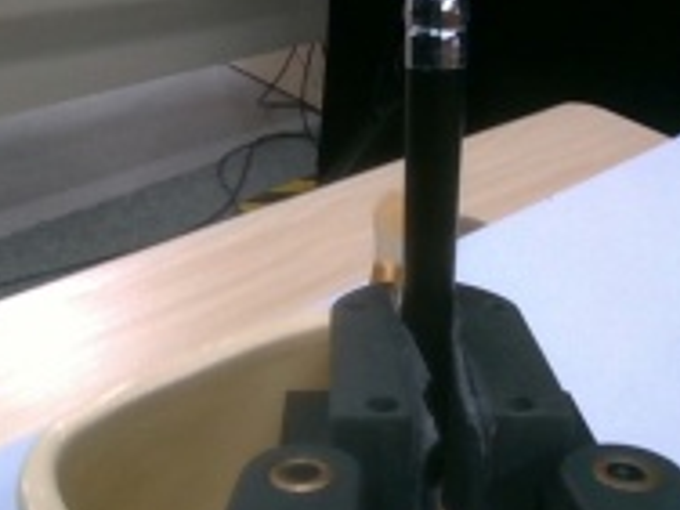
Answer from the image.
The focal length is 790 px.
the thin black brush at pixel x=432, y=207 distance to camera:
91 mm
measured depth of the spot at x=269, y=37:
1732 mm
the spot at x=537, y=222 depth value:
421 mm
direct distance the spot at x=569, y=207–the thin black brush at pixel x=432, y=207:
366 mm
